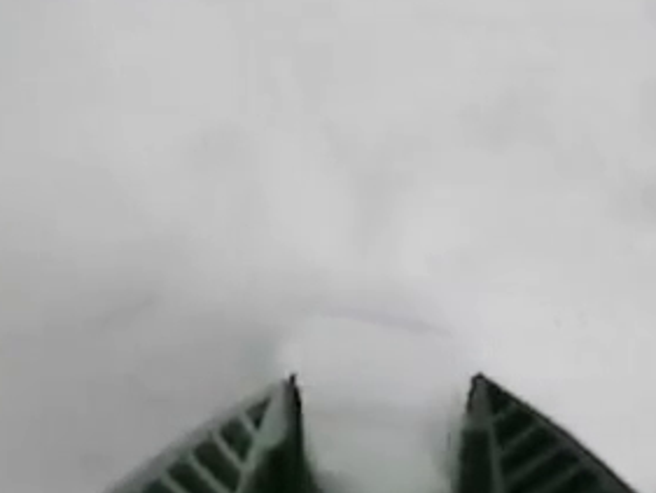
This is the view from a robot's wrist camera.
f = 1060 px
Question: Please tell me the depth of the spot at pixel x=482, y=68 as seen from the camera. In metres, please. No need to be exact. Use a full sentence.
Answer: Along the camera's viewing axis, the spot at pixel x=482, y=68 is 0.11 m out.

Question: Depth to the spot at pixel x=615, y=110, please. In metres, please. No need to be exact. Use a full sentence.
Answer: As far as I can tell, the spot at pixel x=615, y=110 is 0.11 m from the camera.

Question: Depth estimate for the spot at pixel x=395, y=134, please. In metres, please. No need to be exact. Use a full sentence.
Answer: The spot at pixel x=395, y=134 appears at a camera distance of 0.12 m.

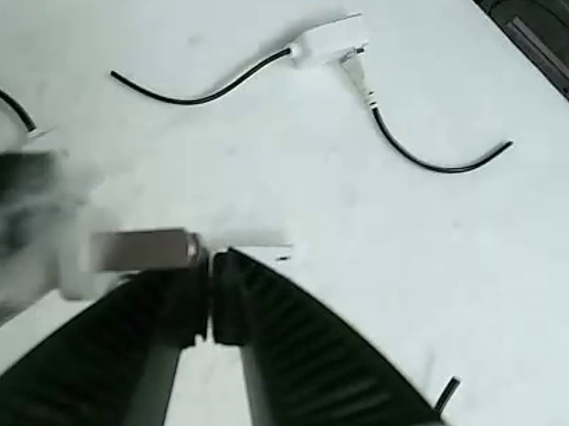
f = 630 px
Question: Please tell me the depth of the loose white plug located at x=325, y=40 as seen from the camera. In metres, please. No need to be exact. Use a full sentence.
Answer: Along the camera's viewing axis, the loose white plug located at x=325, y=40 is 0.43 m out.

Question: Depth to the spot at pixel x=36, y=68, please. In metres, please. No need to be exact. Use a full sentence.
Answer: As far as I can tell, the spot at pixel x=36, y=68 is 0.39 m from the camera.

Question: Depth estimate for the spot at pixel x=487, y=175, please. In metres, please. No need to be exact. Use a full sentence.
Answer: The spot at pixel x=487, y=175 appears at a camera distance of 0.46 m.

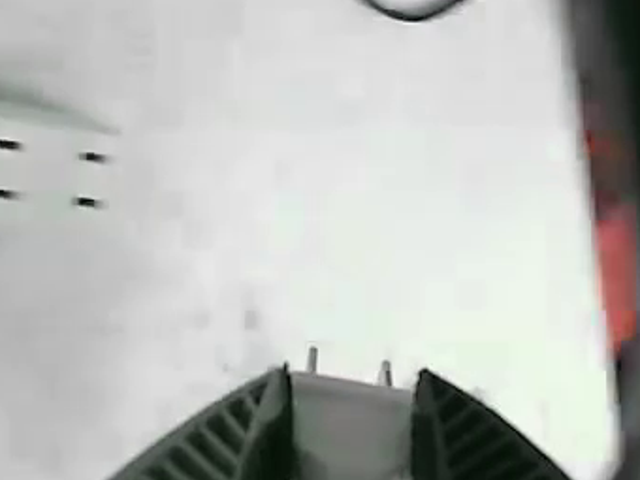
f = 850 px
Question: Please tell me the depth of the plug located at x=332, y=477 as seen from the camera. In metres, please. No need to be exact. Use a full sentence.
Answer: Along the camera's viewing axis, the plug located at x=332, y=477 is 0.11 m out.

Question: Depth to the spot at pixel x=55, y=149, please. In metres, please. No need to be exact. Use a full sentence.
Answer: As far as I can tell, the spot at pixel x=55, y=149 is 0.23 m from the camera.

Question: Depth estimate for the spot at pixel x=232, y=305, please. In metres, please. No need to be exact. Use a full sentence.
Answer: The spot at pixel x=232, y=305 appears at a camera distance of 0.30 m.

